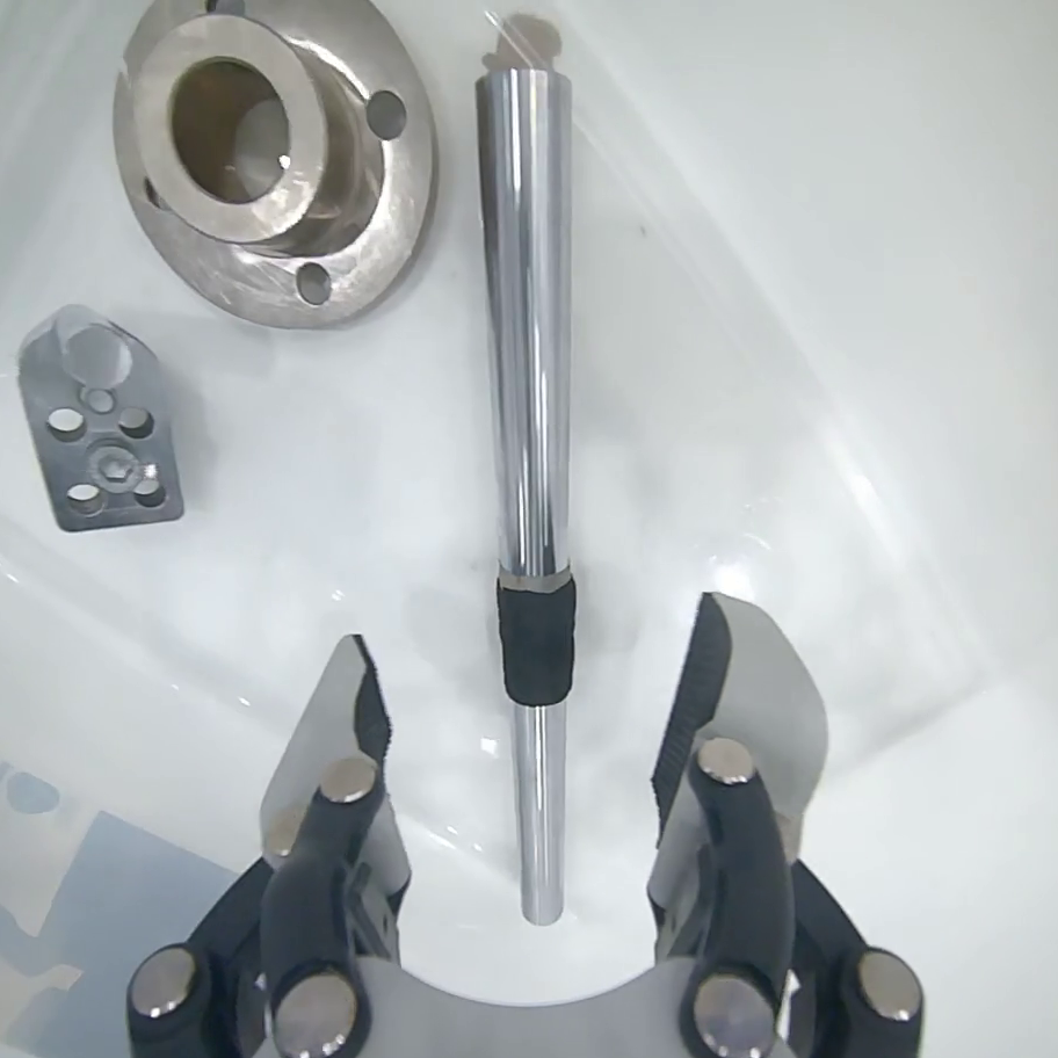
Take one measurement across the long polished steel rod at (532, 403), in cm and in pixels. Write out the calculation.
Actual span ≈ 25.3 cm
Edges: (520, 15), (549, 923)
Span in the image = √((549 − 520)² + (923 − 15)²) = 908 px
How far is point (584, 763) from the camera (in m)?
0.184
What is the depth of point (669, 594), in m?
0.153
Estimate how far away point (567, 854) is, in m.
0.207
